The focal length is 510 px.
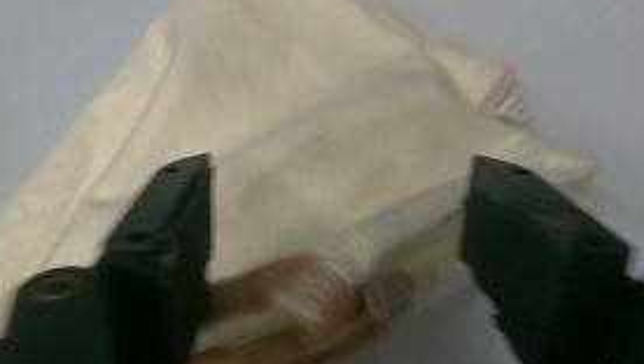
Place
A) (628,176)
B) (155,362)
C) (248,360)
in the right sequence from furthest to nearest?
(628,176) > (248,360) > (155,362)

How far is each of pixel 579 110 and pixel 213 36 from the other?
0.408 ft

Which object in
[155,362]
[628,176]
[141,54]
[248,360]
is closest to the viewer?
[155,362]

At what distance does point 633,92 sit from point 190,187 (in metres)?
0.151

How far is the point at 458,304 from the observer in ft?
0.466

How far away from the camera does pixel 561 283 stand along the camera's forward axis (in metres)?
0.072

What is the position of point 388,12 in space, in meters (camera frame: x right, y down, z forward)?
(0.024, -0.061, 0.183)

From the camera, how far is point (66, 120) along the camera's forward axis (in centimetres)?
17.4

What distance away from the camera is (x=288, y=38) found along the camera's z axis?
17.6 cm

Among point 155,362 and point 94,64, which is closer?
point 155,362

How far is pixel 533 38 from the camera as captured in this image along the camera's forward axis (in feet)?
0.585

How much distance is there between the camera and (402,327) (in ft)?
0.465

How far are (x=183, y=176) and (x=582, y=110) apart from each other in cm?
13.5

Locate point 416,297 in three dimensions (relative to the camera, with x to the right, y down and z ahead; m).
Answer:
(0.025, 0.030, 0.137)

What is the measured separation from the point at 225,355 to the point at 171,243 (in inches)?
2.31

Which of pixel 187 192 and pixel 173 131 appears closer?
pixel 187 192

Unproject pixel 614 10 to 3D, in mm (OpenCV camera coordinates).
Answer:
(102, -60, 181)

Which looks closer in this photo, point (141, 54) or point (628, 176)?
point (628, 176)

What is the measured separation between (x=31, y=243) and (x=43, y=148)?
3.6cm

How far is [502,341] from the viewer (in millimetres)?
143

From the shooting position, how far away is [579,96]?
0.555ft

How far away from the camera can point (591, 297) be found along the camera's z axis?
0.236ft

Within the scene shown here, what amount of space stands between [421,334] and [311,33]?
0.104 meters
